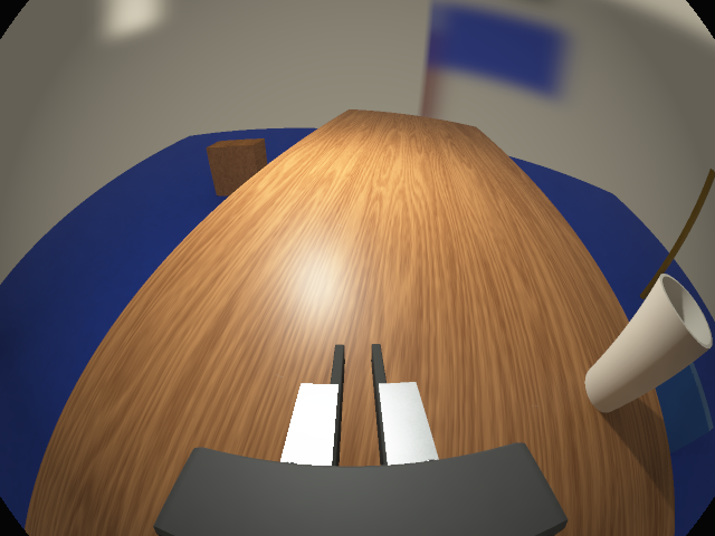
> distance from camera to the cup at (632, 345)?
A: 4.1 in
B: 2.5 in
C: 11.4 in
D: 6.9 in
A
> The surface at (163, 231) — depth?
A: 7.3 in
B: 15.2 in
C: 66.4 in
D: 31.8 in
C
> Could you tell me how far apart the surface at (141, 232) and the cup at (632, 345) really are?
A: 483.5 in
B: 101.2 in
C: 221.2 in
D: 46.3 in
B
